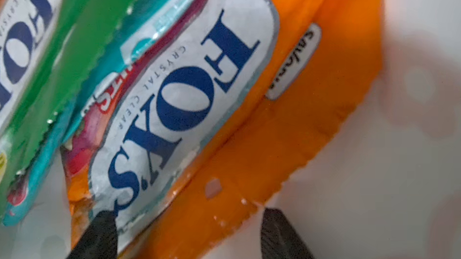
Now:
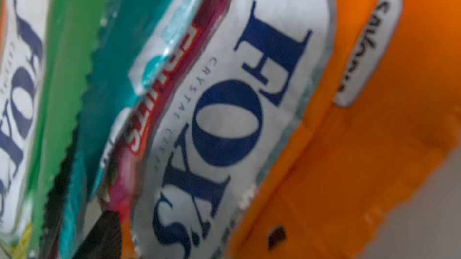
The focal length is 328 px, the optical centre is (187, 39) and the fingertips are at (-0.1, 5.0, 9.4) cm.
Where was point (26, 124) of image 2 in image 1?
[18, 71]
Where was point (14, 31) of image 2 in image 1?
out of view
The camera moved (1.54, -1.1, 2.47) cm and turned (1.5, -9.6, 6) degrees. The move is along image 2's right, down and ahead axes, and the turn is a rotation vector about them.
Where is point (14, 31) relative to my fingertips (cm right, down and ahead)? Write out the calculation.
In image 1: out of view, so can't triangulate
Depth by eye: about 10.3 cm
Right of the camera = (x - centre x) * depth / focal length = (14 - 187) * 10.3 / 328 = -5.4 cm
Down from the camera = (y - centre y) * depth / focal length = (31 - 39) * 10.3 / 328 = -0.3 cm
Offset = (right, down, depth) - fingertips = (-5.4, -0.3, 10.3) - (-0.1, 5.0, 9.4) = (-5.3, -5.3, 0.9) cm
Between the fingers? no
